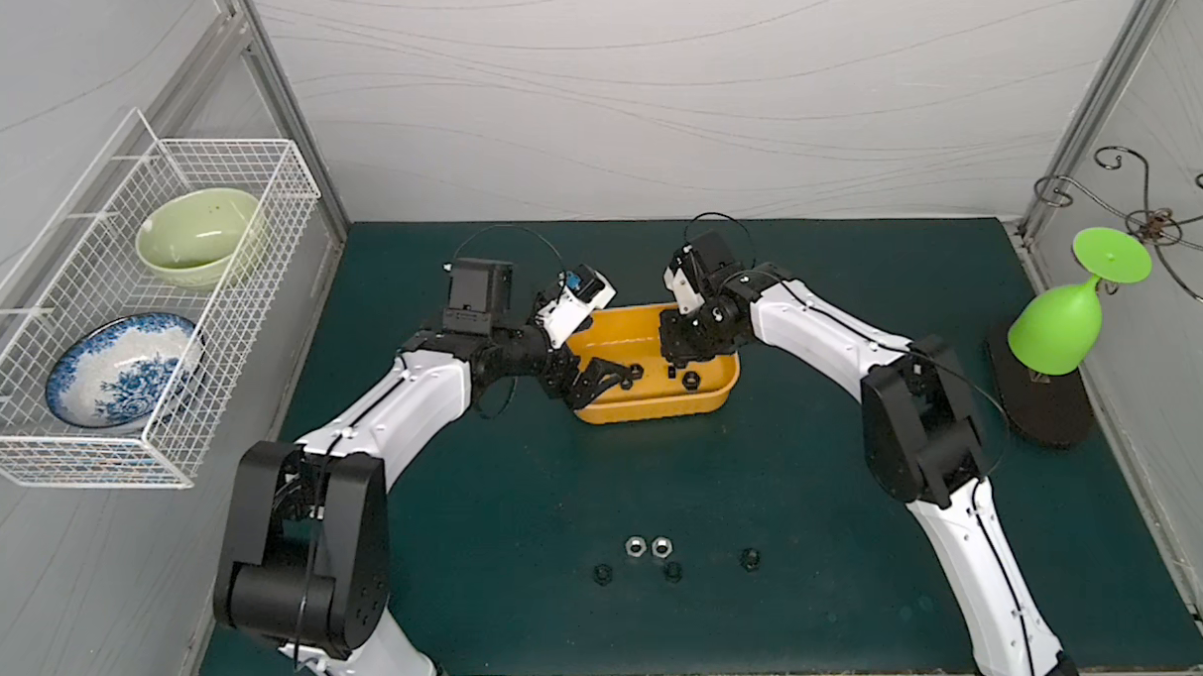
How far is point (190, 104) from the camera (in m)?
0.81
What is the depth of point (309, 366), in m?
1.07
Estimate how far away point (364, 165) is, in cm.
116.8
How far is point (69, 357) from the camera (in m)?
0.62
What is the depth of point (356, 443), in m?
0.51
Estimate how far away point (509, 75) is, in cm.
107.4
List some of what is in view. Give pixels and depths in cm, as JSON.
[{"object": "white wire basket", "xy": [121, 344], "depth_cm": 64.9}, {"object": "blue white patterned bowl", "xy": [123, 375], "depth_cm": 65.5}, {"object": "green ceramic bowl", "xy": [188, 239], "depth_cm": 73.2}, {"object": "green plastic goblet", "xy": [1056, 331], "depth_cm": 80.3}, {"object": "black cylinder stand", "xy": [1067, 408], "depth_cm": 99.8}]
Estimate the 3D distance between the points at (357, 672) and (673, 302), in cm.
56.1
